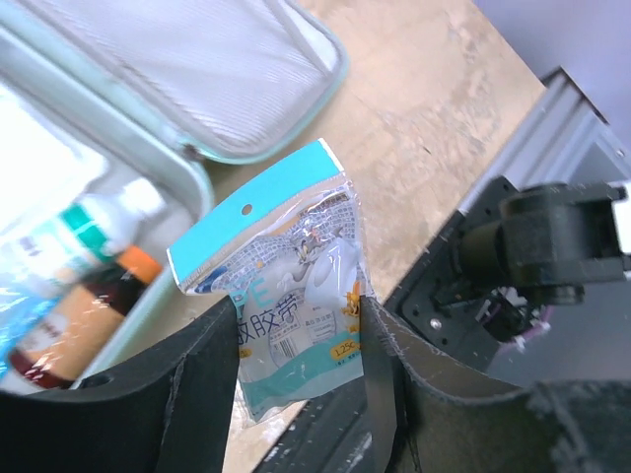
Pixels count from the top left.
When you look at this photo, can you tell me which of the two, the point at column 416, row 37 or the point at column 482, row 248, is positioned farther away from the camera that took it?
(a) the point at column 482, row 248
(b) the point at column 416, row 37
b
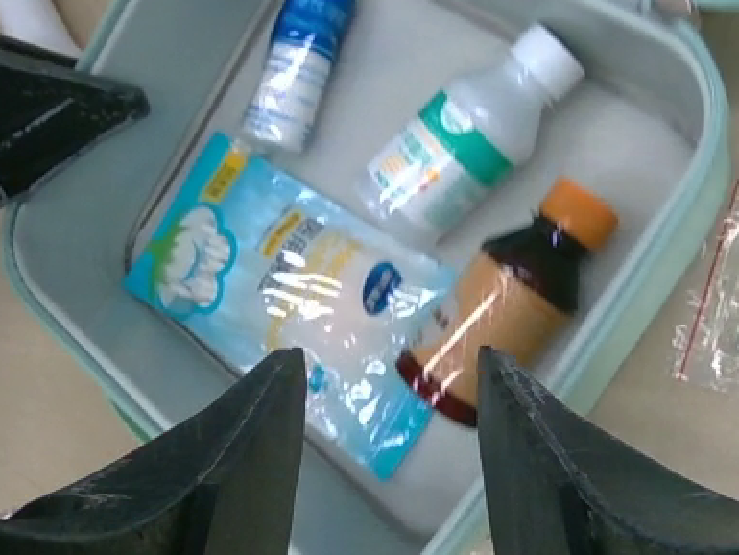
When you look at this photo, can you tell me which of the two, the point at column 189, row 223 or the point at column 181, row 532, is positioned farther away from the camera that took it?
(a) the point at column 181, row 532
(b) the point at column 189, row 223
b
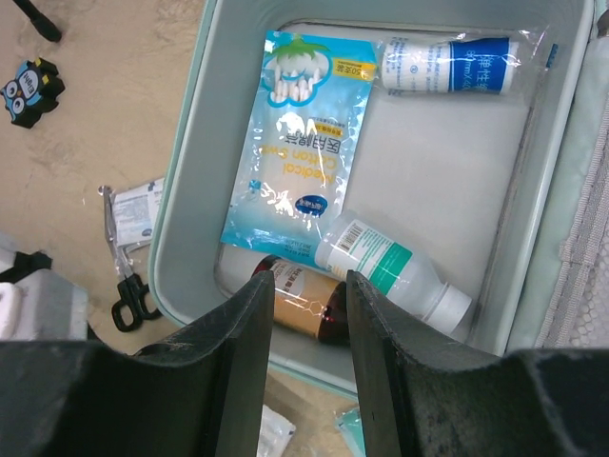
When you look at this photo, can you tell me which of the two, the point at column 551, row 198 or the point at column 342, row 352, is positioned farther away from the camera that took it?
(a) the point at column 342, row 352
(b) the point at column 551, row 198
a
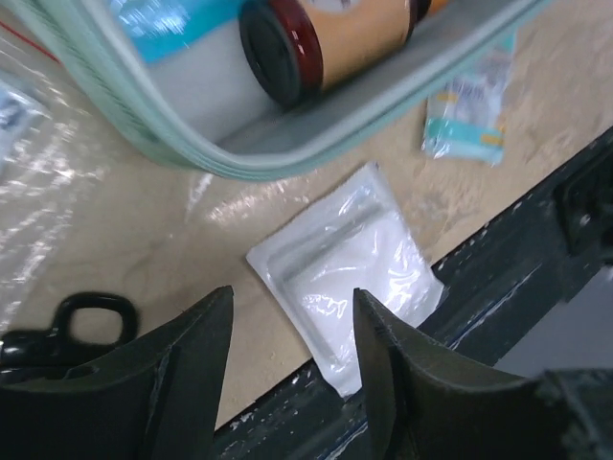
When you look at this photo, can you tell me which of the two, the point at column 73, row 90 or the point at column 261, row 209, is positioned farther away from the camera that took it?
(a) the point at column 261, row 209
(b) the point at column 73, row 90
a
